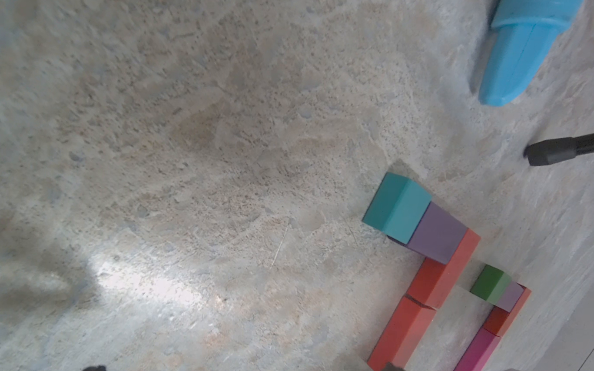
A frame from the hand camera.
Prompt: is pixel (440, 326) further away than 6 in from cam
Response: yep

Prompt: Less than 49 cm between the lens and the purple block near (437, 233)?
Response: yep

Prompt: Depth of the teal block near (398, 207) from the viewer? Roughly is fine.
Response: That's 17 cm.

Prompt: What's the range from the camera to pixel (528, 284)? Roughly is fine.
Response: The camera is 41 cm from pixel (528, 284).

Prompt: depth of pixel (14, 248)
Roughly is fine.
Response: Somewhere near 8 cm.

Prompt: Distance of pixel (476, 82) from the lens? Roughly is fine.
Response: Around 20 cm.

